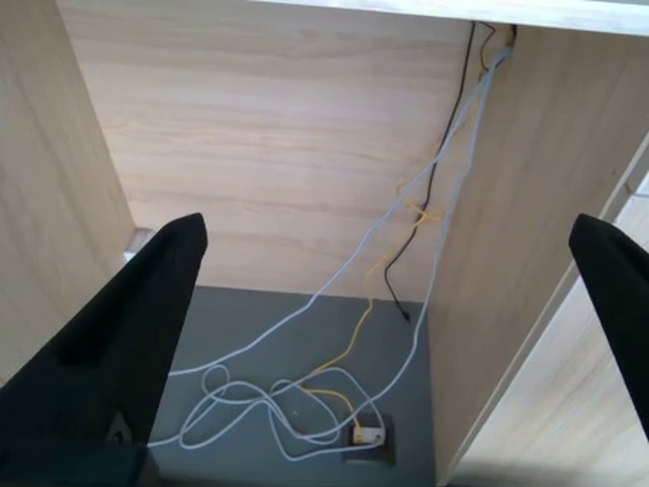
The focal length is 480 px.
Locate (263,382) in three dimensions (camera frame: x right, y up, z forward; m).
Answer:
(-0.133, -0.309, 1.096)

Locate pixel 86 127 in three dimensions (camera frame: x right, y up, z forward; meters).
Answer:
(-0.429, 0.209, 0.927)

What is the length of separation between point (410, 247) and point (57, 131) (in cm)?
70.5

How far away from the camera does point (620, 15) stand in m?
0.29

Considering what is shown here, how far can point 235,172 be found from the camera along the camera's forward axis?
39.70 inches

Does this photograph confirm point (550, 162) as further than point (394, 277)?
No

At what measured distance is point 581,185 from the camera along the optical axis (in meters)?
0.48

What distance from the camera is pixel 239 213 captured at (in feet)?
3.56

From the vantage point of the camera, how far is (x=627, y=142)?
15.82 inches

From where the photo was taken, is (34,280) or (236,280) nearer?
(34,280)

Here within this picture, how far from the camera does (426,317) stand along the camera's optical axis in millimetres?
1189

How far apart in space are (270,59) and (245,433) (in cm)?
73.4

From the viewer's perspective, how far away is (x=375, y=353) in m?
1.14

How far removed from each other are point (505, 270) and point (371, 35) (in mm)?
427

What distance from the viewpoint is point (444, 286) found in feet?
3.38

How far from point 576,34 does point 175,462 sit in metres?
1.00

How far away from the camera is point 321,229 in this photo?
1.09 metres

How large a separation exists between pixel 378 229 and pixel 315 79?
36.0 centimetres

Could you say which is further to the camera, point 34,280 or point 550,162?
point 34,280

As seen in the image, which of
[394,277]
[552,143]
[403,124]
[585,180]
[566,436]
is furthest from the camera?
[394,277]

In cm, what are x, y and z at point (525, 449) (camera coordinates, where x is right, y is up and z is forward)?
(31.8, -32.7, 75.7)

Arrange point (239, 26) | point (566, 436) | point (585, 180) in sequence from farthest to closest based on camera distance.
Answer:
point (239, 26) > point (566, 436) > point (585, 180)

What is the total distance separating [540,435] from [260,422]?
0.57m
